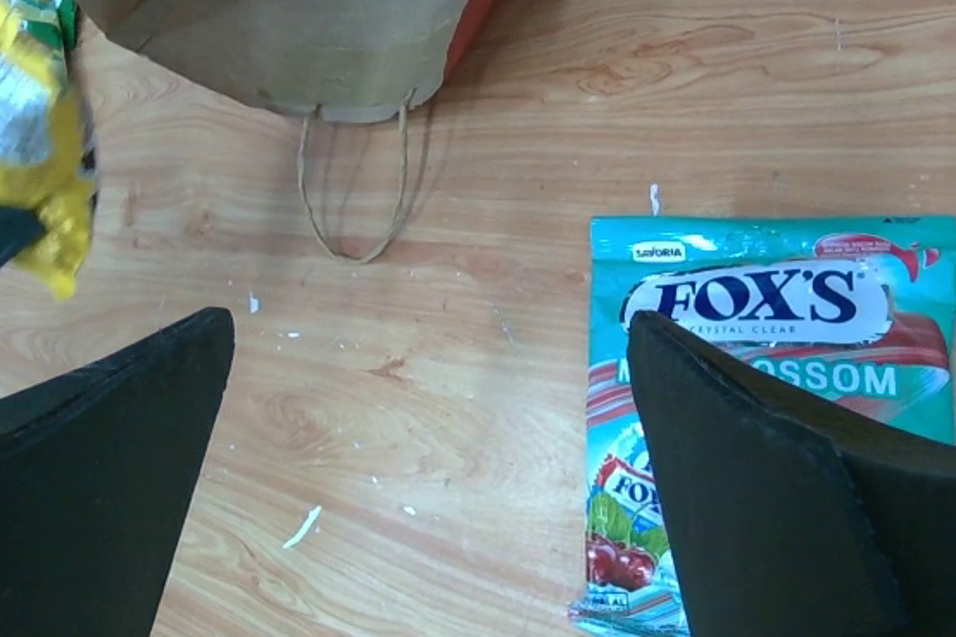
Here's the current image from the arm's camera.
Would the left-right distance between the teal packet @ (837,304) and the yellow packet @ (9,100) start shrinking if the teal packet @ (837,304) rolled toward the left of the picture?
Yes.
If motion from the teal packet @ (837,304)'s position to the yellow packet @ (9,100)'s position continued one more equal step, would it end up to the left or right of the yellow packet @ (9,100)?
Left.
